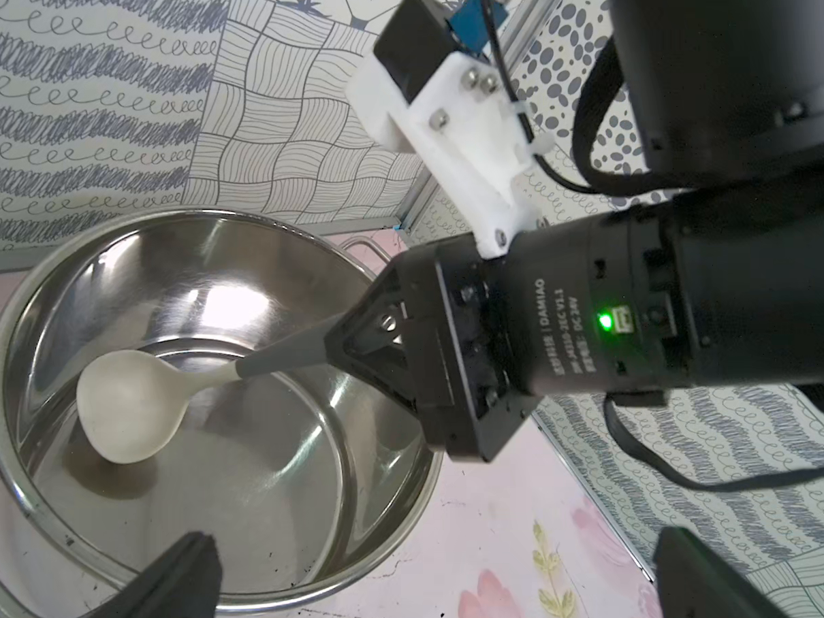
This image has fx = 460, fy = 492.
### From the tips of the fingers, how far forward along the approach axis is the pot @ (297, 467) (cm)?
Approx. 25.5 centimetres.

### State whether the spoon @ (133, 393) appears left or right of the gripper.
Left.

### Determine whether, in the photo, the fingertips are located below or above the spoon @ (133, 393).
Below.

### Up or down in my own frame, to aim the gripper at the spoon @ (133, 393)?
Down.

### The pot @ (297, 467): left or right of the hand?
Left.

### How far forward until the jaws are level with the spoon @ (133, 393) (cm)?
Approx. 21.2 centimetres.

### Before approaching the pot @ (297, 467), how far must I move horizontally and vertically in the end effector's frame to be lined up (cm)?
13.1 centimetres to the left, then 24.2 centimetres down.

